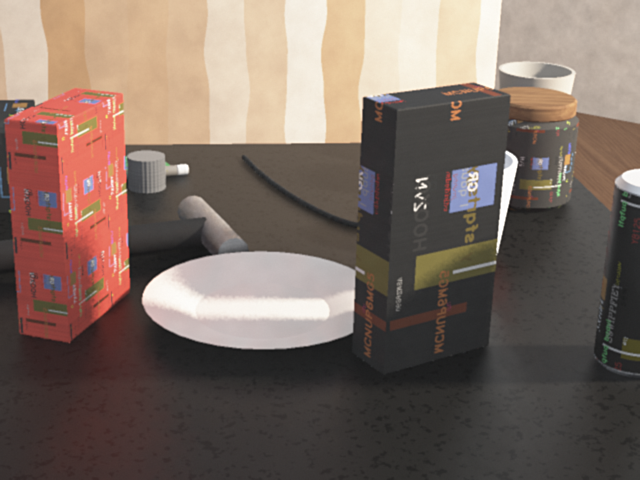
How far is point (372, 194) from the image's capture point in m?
0.758

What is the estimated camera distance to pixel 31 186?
2.566 feet

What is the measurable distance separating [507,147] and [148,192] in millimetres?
342

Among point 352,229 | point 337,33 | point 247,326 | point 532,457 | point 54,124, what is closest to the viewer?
point 532,457

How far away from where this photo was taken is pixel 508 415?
73.9 cm

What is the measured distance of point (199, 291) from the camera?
0.891 metres

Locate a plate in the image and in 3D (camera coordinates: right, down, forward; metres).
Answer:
[255, 300], at (-0.049, 0.046, 0.884)

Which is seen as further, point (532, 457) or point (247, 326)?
point (247, 326)

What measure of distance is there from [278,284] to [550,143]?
0.316 metres

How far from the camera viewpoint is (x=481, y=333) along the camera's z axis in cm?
82.3

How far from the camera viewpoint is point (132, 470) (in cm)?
66.8

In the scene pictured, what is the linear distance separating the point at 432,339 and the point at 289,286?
0.153 m

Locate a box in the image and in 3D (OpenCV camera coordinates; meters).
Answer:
[68,211], at (-0.170, -0.019, 0.790)

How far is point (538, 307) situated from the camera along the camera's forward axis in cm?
89.6

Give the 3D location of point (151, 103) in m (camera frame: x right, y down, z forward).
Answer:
(-0.215, -0.174, 1.493)

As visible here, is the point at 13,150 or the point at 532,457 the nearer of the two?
the point at 532,457

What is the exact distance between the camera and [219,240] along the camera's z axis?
94.6 centimetres

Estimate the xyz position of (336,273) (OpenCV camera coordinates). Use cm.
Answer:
(1.3, 2.6, 91.4)

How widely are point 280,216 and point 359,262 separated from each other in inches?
11.53
